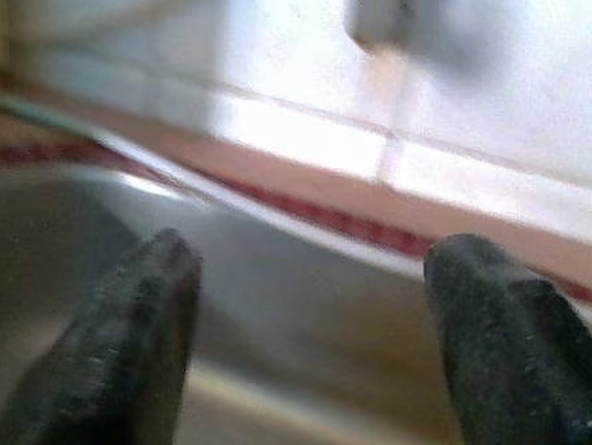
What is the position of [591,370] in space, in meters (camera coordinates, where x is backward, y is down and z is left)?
(-0.064, 0.017, -0.034)

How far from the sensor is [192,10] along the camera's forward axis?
0.38 metres

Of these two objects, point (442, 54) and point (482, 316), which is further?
point (442, 54)

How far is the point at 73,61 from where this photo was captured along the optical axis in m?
0.42

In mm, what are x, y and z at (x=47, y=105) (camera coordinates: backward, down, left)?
(-403, -90, 191)

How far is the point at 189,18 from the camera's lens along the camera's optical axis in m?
0.38

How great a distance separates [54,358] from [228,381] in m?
0.32

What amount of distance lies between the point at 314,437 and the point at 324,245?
13.5cm

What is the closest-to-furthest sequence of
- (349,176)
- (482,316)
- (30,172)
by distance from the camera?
(482,316)
(30,172)
(349,176)

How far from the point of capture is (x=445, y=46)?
13.49 inches

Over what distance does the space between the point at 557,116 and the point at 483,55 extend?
5.9 centimetres

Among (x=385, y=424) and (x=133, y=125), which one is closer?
(x=385, y=424)

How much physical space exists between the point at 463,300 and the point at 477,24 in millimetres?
294

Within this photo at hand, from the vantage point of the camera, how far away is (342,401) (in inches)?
13.95

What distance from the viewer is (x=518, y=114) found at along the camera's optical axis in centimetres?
34.7

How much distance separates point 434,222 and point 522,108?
9.0cm

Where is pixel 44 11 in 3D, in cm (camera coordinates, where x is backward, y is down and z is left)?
(-40.9, -16.5, 19.6)

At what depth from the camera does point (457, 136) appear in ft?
1.19

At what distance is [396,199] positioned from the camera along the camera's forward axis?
1.205 ft

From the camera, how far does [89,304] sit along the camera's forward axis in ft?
0.23

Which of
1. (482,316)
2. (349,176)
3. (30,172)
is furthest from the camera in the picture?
(349,176)

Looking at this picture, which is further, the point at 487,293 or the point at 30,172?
the point at 30,172

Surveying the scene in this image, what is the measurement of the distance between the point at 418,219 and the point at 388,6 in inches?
5.20
